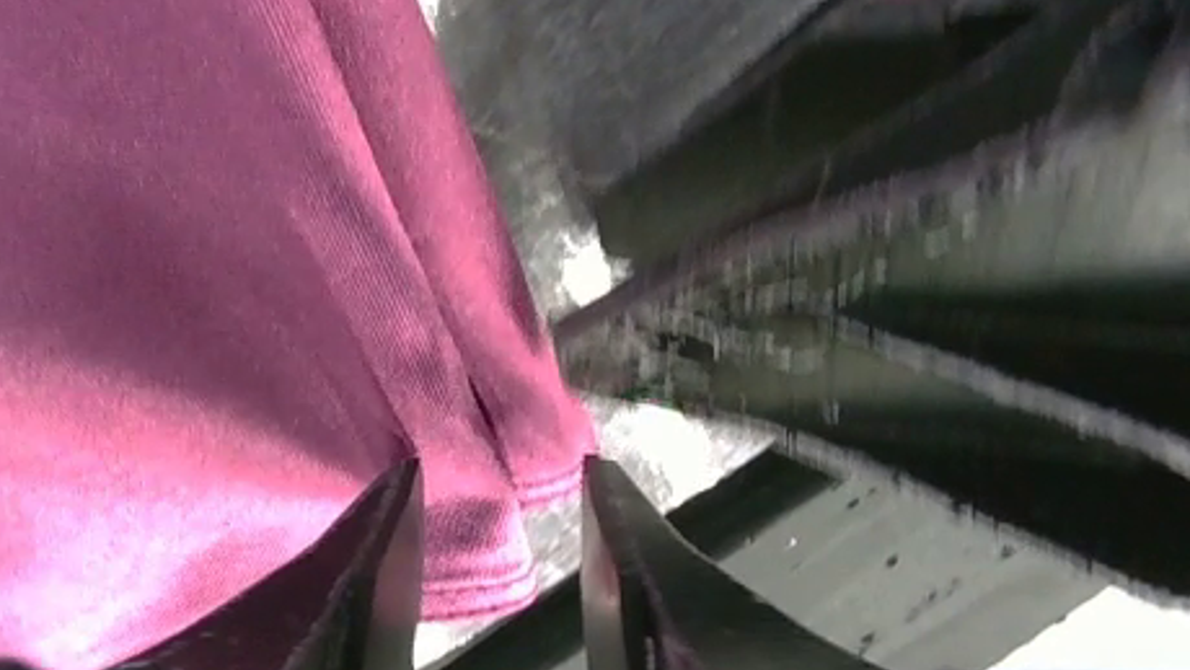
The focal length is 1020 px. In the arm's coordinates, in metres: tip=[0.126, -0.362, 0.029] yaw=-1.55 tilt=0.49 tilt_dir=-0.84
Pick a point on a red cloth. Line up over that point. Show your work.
Red cloth: at (91, 252)
Spot straight below the gripper: (475, 449)
Offset right in the picture: about -0.048 m
Offset up in the picture: about 0.040 m
Picture right, in the arm's axes = (cos(yaw), sin(yaw)) = (cos(-1.55), sin(-1.55)) = (0.021, -1.000)
Picture up, in the arm's axes = (-sin(yaw), cos(yaw)) = (1.000, 0.021)
Move = offset right * picture right + offset up * picture up = -0.048 * (0.021, -1.000) + 0.040 * (1.000, 0.021) = (0.039, 0.049) m
New position = tip + move = (0.126, -0.362) + (0.039, 0.049) = (0.165, -0.313) m
Distance to move = sqrt(0.039^2 + 0.049^2) = 0.063 m
Lined up before the move (within 0.02 m)? 0.063 >= 0.02, so no
